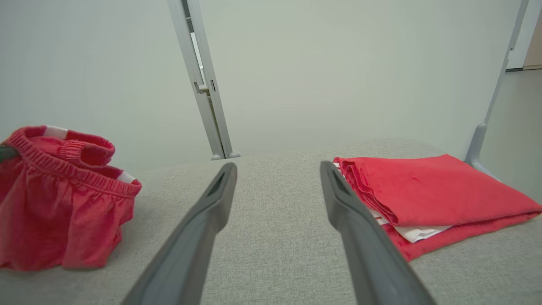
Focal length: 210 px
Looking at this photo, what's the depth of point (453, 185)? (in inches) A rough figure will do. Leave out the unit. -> 10
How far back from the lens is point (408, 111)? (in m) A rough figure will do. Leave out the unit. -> 0.73
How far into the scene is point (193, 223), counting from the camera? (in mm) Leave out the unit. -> 73
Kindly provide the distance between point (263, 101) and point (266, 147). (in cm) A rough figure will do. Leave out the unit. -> 17
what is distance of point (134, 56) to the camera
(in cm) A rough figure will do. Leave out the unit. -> 62
